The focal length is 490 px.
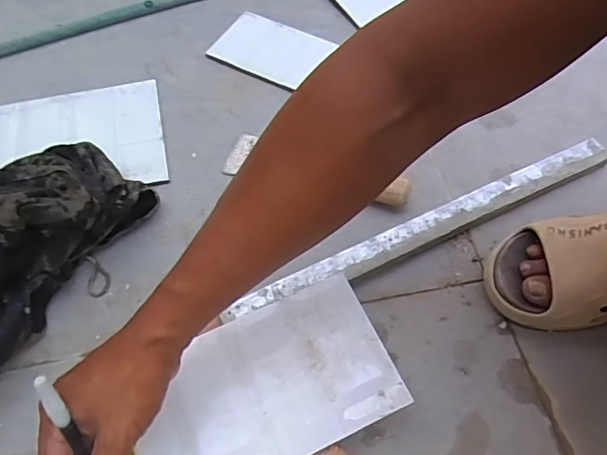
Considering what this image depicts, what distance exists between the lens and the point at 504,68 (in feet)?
0.824

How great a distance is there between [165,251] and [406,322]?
27.6 cm

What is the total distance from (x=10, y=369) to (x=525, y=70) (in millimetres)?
517

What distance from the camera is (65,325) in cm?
50.2

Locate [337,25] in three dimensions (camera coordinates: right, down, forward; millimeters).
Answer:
(50, -305, 728)

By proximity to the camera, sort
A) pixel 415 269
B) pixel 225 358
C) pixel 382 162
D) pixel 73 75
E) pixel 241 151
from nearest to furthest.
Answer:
pixel 382 162
pixel 225 358
pixel 415 269
pixel 241 151
pixel 73 75

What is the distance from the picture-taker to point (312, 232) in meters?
0.327

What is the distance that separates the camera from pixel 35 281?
0.480 m

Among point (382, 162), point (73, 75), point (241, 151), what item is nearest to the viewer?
point (382, 162)

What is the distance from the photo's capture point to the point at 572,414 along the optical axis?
47.3 cm

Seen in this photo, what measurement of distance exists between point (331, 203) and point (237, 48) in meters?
0.461

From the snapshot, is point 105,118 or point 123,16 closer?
point 105,118

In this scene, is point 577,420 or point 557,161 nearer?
point 577,420

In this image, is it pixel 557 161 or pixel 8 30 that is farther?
pixel 8 30

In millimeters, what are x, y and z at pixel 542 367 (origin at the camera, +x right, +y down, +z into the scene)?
(233, 137, 491)

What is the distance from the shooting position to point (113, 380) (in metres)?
0.317

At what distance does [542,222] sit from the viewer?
524mm

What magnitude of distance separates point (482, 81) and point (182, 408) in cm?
33.8

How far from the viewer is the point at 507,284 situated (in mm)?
503

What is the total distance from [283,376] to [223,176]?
0.894 ft

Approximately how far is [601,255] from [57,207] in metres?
0.517

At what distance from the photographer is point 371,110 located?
276 mm

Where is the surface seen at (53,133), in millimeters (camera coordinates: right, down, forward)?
(-332, -124, 627)
